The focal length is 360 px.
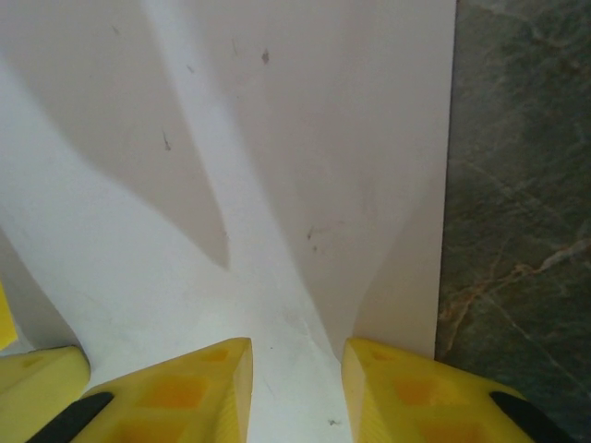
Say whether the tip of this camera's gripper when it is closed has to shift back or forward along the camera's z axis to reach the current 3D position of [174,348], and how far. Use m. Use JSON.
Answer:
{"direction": "forward", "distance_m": 0.037}

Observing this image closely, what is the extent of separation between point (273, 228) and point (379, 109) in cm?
3.9

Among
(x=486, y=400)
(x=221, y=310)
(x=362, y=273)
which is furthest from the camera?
(x=221, y=310)

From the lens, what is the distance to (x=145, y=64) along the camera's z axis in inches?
3.67

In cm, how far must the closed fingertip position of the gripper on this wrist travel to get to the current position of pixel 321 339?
0.7

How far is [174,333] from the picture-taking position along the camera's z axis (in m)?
0.126

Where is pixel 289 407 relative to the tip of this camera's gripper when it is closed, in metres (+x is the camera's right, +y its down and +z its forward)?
(-0.003, 0.022, 0.016)

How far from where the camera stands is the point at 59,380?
0.133m

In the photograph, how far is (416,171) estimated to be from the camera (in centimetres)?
6.8

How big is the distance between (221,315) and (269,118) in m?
0.063

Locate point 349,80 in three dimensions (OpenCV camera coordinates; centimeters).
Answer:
(1.0, -2.7, 7.0)

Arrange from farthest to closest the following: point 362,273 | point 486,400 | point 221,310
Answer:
point 221,310 > point 362,273 > point 486,400

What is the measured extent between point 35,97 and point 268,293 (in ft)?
0.325

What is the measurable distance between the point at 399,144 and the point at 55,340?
7.76 inches

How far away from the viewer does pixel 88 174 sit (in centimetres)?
11.8

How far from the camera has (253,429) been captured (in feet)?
0.415

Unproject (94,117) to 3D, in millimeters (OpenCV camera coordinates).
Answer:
(-61, -30, 107)

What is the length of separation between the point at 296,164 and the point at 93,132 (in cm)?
6.9

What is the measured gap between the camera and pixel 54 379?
5.17 inches

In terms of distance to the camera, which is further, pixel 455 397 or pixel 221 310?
pixel 221 310

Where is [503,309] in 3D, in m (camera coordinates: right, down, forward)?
(0.038, 0.017, 0.067)

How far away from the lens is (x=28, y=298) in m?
0.179

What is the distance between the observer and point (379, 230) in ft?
0.249

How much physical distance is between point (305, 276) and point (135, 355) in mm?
100

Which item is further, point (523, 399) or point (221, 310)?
point (221, 310)

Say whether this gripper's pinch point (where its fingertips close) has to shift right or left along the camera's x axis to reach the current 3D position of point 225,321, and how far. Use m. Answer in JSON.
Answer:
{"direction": "left", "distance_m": 0.023}
